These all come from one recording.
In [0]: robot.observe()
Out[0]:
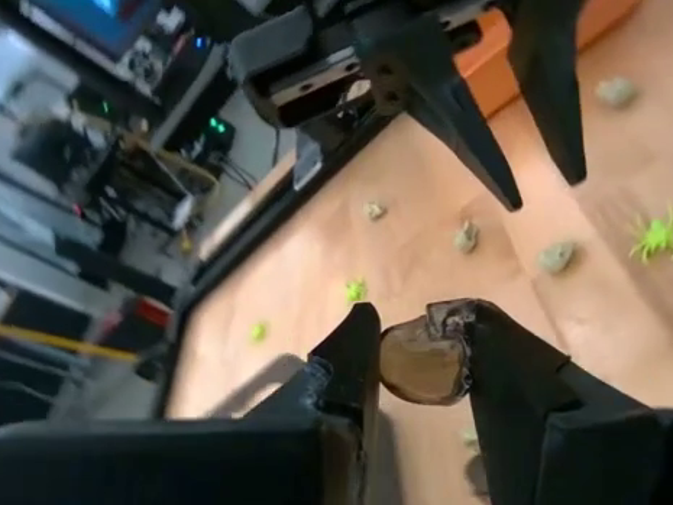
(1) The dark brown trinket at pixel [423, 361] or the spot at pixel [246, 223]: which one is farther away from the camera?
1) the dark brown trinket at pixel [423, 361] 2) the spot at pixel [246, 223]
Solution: 2
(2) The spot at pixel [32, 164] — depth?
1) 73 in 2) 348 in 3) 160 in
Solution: 3
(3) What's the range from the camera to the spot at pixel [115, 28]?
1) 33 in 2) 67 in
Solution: 1
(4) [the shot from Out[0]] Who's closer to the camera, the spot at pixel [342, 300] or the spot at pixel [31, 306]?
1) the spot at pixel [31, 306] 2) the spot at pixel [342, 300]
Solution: 2
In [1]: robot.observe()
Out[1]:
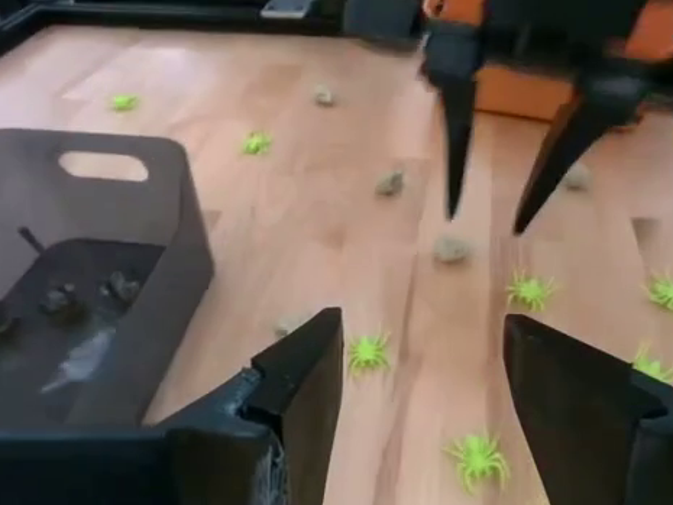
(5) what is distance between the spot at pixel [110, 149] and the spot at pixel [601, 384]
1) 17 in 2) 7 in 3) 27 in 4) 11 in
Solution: 4
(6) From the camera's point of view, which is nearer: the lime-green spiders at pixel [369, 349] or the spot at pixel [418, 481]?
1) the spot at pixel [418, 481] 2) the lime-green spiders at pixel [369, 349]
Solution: 1
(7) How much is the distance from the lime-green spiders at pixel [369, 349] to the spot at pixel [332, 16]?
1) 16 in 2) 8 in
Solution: 1
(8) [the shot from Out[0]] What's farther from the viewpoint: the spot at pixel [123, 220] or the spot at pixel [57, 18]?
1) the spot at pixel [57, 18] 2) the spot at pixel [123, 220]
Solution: 2
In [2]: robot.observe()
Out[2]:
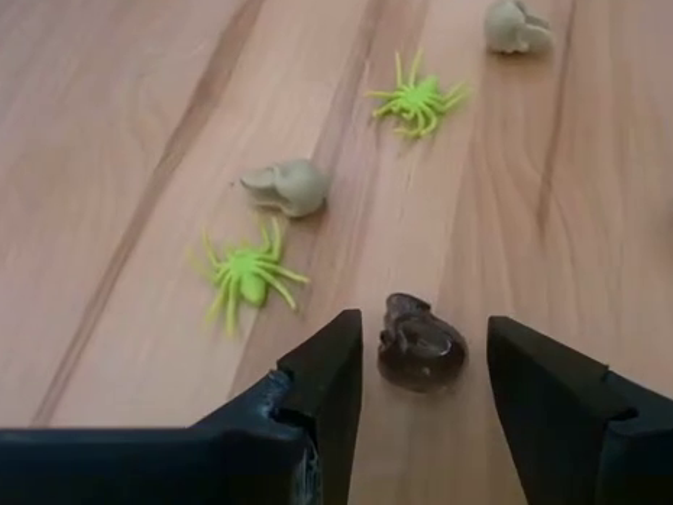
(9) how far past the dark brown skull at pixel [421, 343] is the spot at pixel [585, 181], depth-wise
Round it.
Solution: 1 in
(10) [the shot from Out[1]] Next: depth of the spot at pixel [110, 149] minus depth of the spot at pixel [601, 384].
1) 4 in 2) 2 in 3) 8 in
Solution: 3
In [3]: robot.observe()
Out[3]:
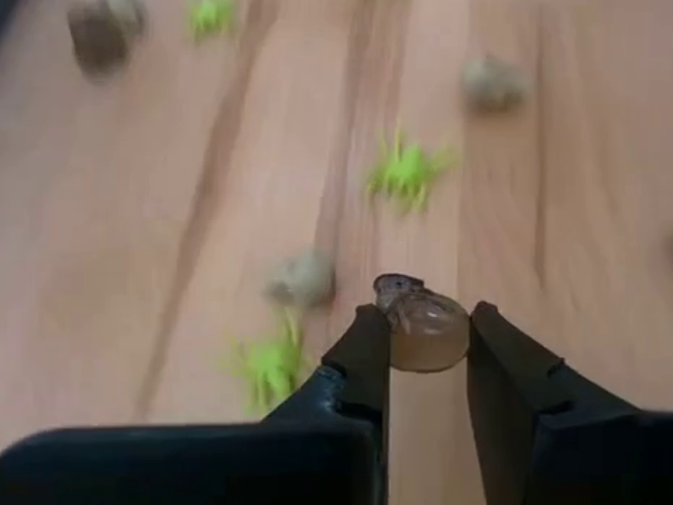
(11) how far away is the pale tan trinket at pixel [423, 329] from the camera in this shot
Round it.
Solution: 4 in
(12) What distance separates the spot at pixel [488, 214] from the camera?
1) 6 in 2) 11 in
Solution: 1
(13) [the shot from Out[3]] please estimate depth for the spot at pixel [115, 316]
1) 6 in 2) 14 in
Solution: 1
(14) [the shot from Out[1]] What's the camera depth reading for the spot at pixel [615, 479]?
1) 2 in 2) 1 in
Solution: 1
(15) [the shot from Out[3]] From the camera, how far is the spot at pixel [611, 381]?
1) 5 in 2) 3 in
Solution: 1
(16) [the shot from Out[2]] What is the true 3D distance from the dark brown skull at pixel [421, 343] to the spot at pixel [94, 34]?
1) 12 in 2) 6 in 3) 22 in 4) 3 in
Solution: 2
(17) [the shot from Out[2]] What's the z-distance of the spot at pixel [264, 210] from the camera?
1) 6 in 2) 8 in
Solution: 1
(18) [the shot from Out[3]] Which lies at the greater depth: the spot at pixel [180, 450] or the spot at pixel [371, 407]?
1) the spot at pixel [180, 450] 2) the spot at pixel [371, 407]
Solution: 2
